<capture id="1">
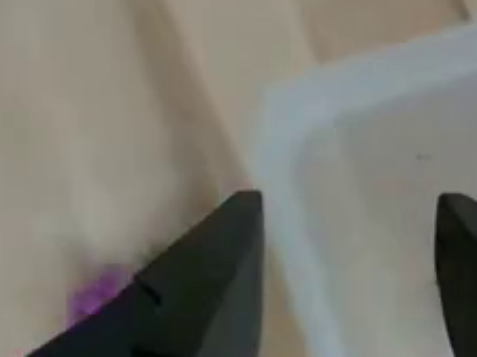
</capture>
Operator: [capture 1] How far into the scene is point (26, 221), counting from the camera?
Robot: 23.3 centimeters, roughly.
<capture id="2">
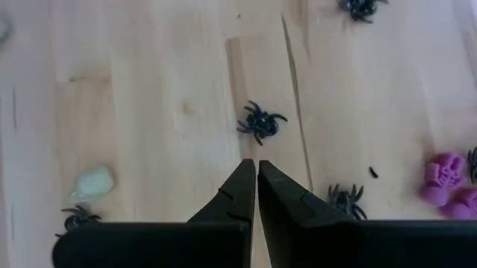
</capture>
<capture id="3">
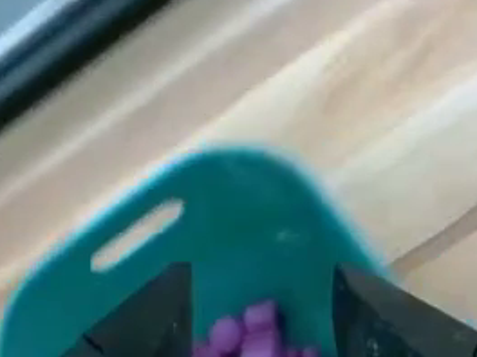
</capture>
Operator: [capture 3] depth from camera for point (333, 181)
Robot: The depth is 20.7 centimeters.
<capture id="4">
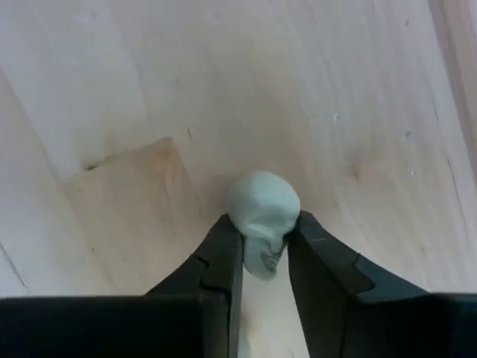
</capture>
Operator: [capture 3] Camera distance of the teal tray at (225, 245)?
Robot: 19.8 centimeters or so.
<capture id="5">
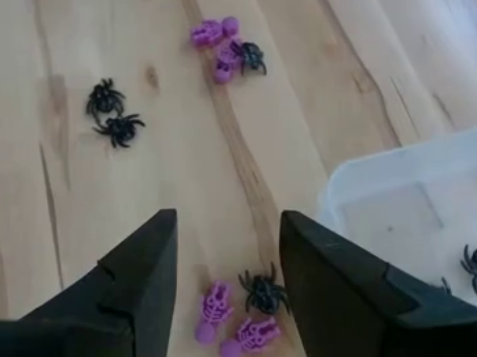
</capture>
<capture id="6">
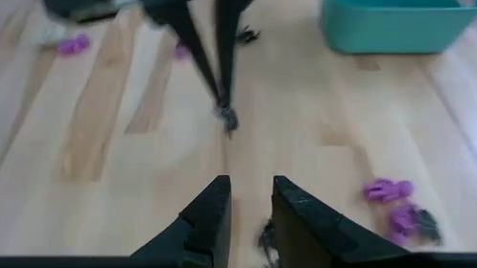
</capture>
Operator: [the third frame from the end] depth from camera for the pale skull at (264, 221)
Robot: Depth: 10.1 centimeters.
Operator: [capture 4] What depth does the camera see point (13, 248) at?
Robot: I'd say 12.1 centimeters.
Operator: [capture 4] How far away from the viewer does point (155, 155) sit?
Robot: I'd estimate 10.8 centimeters.
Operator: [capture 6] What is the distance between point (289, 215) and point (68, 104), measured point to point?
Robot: That's roughly 27.8 centimeters.
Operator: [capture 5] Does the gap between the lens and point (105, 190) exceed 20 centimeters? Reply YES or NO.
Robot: YES
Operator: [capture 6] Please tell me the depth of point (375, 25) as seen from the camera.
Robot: Looks like 30.8 centimeters.
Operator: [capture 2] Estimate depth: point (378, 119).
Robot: Close to 16.5 centimeters.
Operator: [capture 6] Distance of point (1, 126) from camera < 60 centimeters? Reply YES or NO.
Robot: YES
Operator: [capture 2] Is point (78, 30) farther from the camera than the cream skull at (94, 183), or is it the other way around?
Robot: Point (78, 30).
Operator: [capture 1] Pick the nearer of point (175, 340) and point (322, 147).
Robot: Point (175, 340), I think.
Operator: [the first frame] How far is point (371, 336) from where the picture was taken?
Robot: 22.5 centimeters or so.
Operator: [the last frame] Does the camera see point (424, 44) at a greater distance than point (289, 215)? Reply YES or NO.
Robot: YES
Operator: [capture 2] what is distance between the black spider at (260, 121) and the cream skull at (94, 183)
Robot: My estimate is 11.7 centimeters.
